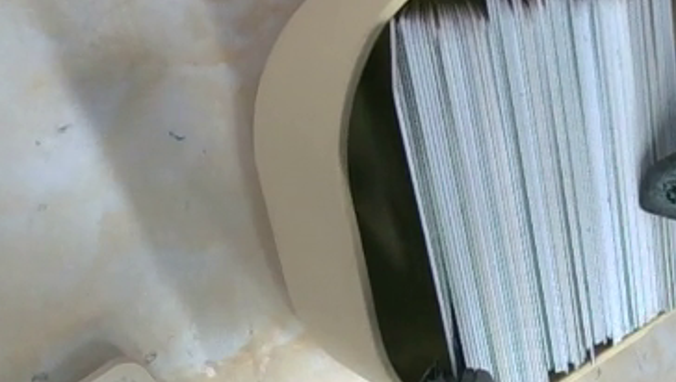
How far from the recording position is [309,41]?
0.160 meters

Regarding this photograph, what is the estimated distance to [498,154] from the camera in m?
0.161

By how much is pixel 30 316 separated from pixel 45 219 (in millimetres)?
19

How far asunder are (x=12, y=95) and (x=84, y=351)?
5.2 centimetres

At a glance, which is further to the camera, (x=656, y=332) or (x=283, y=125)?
(x=656, y=332)

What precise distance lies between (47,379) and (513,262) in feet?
0.321

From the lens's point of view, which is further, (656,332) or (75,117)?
(656,332)

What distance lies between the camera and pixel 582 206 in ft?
0.579

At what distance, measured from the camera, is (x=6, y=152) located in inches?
6.26

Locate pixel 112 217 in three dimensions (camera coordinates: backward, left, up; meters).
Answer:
(-0.170, 0.045, -0.006)

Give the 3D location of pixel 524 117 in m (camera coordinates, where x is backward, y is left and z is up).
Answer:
(-0.163, -0.038, 0.015)

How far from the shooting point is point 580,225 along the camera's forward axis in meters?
0.177

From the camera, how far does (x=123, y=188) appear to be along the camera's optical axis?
171mm

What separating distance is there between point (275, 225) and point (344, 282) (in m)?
0.034

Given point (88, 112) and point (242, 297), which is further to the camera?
point (242, 297)

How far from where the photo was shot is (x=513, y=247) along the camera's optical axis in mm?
167

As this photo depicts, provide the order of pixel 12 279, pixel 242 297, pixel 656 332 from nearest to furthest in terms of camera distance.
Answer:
pixel 12 279
pixel 242 297
pixel 656 332

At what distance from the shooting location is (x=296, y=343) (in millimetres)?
197

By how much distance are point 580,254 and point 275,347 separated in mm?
76

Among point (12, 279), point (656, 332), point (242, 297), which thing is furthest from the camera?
point (656, 332)

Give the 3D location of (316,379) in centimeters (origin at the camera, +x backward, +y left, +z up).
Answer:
(-20.1, 0.5, -4.8)

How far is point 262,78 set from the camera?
0.178m

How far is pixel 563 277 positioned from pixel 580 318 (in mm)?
13
